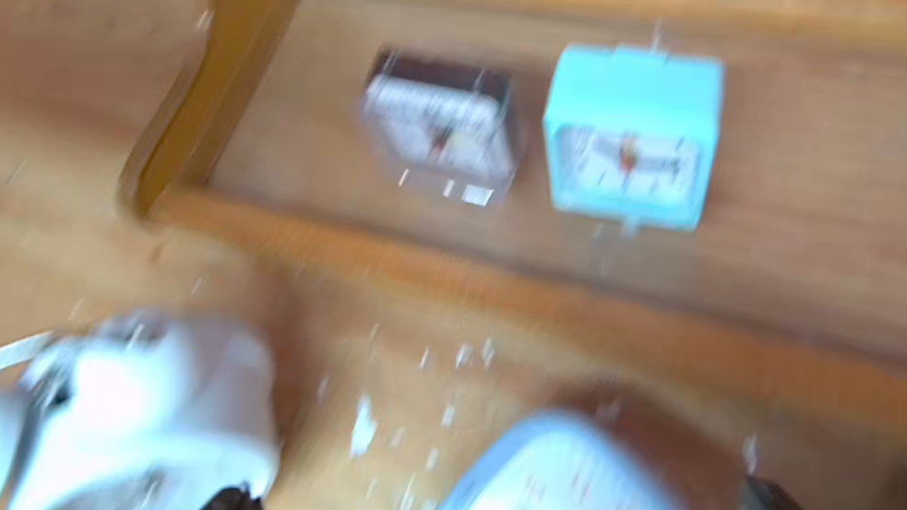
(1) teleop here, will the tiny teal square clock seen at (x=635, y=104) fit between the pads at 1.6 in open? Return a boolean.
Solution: false
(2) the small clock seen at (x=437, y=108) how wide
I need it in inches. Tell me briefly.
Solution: Something like 2.6 in.
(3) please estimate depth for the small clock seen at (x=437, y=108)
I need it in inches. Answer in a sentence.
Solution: Its depth is about 9.6 in.
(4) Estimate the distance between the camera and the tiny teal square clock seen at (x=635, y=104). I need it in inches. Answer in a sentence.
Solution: Its depth is about 8.6 in.
